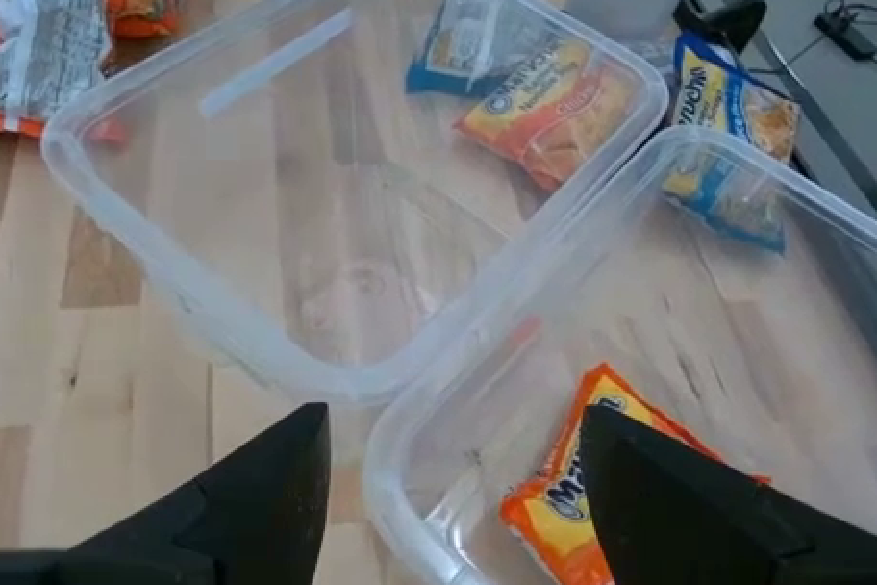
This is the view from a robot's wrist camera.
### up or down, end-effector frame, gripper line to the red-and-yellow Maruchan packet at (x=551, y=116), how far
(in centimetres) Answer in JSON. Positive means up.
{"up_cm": 4.0}

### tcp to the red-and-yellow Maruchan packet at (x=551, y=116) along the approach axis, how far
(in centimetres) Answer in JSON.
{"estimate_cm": 32.5}

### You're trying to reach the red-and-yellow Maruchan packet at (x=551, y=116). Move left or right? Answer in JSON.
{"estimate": "right"}

